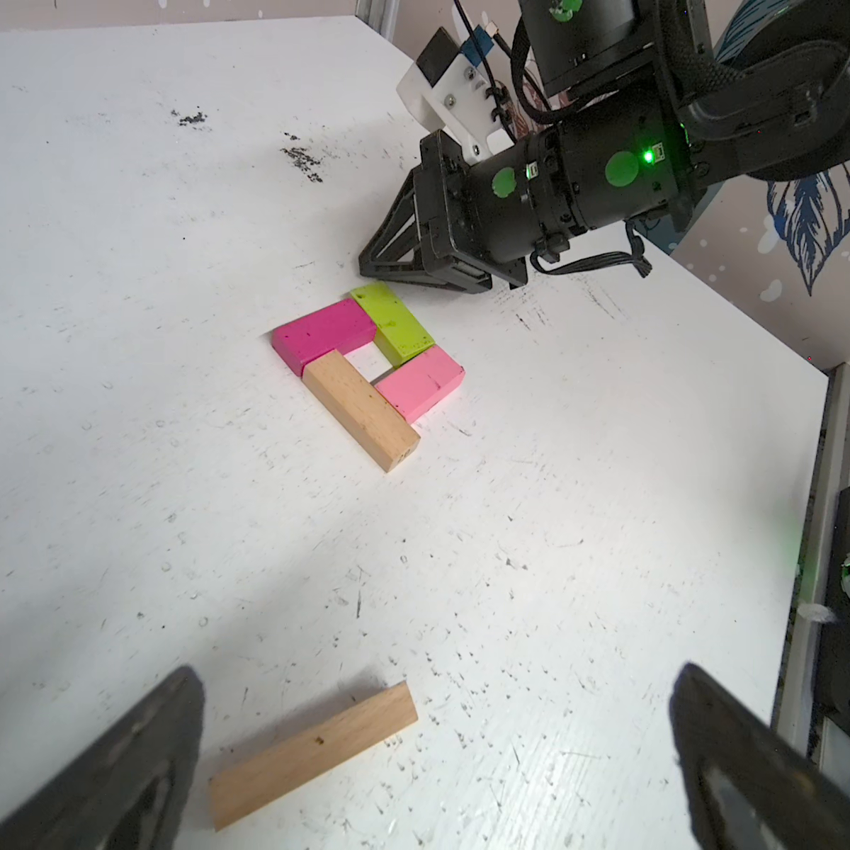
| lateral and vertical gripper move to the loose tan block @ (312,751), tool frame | 44mm left, 92mm down |
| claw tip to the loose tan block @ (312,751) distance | 110mm |
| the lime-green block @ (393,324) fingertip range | 251mm |
